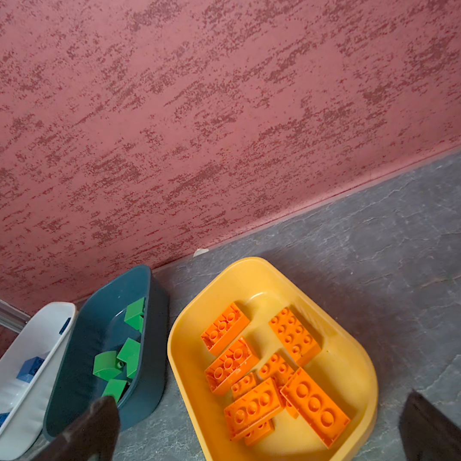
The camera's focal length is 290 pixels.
Toward the orange brick at pixel (x=302, y=347), the orange lego at pixel (x=325, y=417) must move in the image in this vertical direction: up.
The gripper lines up with the orange lego at pixel (x=325, y=417) by moving to the right.
